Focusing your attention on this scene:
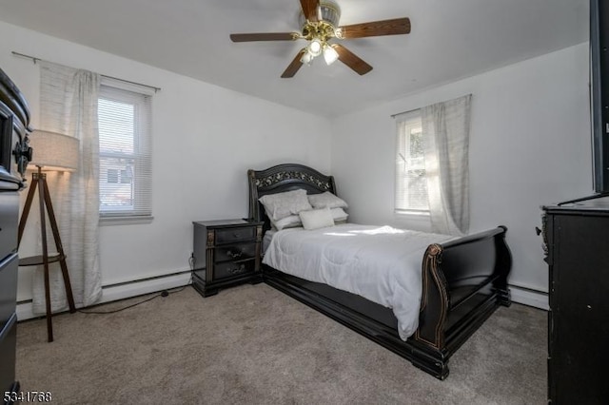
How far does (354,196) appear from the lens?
4.30 metres

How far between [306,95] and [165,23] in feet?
6.29

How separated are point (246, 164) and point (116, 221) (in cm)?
167

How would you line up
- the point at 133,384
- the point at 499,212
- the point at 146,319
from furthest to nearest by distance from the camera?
1. the point at 499,212
2. the point at 146,319
3. the point at 133,384

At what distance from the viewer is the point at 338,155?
15.1 ft

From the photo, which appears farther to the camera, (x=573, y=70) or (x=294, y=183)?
(x=294, y=183)

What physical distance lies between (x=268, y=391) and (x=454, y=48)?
3.19 m

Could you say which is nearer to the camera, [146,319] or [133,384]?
[133,384]

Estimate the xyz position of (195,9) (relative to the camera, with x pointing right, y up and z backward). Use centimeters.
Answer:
(-84, 150, -199)

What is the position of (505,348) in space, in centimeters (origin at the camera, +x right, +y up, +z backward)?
(146, -106, -187)

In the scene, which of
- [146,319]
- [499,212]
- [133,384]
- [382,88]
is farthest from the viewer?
[382,88]

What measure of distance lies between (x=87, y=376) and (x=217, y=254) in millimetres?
1444

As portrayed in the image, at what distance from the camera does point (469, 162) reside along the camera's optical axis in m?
3.04

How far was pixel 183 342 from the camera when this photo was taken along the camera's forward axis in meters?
1.92

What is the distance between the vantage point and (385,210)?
12.6 ft

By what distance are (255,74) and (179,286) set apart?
266 centimetres

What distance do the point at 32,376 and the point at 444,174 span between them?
13.0 ft

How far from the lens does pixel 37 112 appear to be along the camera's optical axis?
229 centimetres

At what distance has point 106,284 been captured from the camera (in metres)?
2.60

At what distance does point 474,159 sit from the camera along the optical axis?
3.01 m

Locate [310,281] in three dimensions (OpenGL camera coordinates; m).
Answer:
(0.06, -0.78, -2.52)

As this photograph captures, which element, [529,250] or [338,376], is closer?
[338,376]

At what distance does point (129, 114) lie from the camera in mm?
2805
